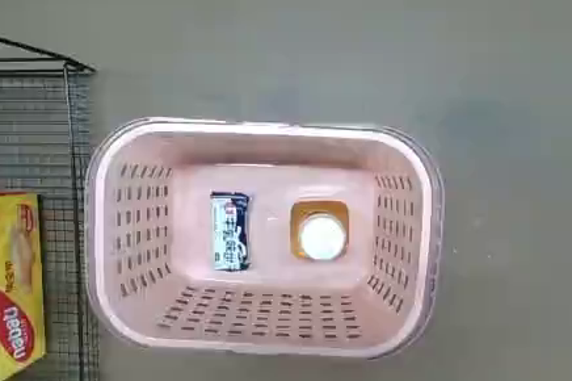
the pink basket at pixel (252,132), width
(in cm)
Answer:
19.8cm
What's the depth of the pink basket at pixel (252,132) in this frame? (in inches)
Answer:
16.5in
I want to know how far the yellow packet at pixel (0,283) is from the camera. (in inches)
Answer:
21.4in
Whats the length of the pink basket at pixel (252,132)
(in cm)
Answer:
30.0cm
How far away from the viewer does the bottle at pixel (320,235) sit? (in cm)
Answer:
43.1cm
